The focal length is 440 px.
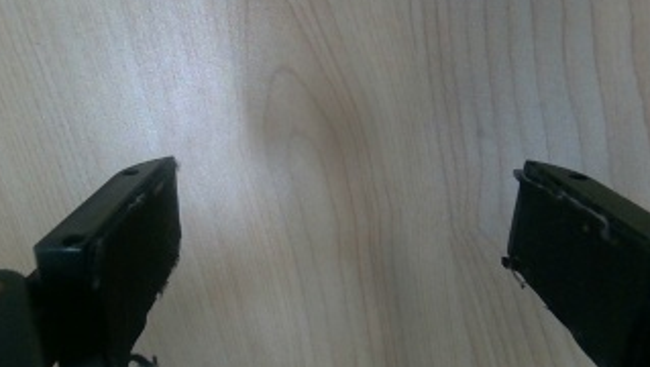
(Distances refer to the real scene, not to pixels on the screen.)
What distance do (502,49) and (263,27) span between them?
0.077 metres

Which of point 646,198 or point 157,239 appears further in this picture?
point 646,198

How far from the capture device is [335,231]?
15.9 cm

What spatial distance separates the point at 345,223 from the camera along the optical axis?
6.23 inches

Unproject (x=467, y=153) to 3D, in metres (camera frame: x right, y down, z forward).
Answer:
(0.048, -0.010, 0.153)

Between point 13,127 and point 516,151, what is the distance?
0.173 metres

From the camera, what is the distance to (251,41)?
14.1 centimetres

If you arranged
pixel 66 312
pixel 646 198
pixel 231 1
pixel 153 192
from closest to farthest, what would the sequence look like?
1. pixel 66 312
2. pixel 153 192
3. pixel 231 1
4. pixel 646 198

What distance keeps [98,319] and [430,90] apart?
0.118 meters

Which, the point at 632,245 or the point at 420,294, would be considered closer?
the point at 632,245

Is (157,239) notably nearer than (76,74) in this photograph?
Yes

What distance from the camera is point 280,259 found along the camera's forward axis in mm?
161

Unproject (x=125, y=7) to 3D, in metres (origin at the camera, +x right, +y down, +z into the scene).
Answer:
(-0.064, -0.057, 0.136)

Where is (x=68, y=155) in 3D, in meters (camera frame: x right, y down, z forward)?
(-0.089, -0.010, 0.149)

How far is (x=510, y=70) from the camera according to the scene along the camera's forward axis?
0.146 metres

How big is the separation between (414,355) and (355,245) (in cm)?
5.1

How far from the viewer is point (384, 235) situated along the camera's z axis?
0.160m

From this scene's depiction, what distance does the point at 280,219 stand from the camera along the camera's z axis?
0.516 ft

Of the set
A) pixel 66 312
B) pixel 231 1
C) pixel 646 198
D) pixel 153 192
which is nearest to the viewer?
pixel 66 312

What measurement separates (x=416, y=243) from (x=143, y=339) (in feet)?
0.359

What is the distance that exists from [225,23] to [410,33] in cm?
6.0

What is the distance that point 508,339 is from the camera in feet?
0.569

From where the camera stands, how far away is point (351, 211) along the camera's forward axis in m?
0.157
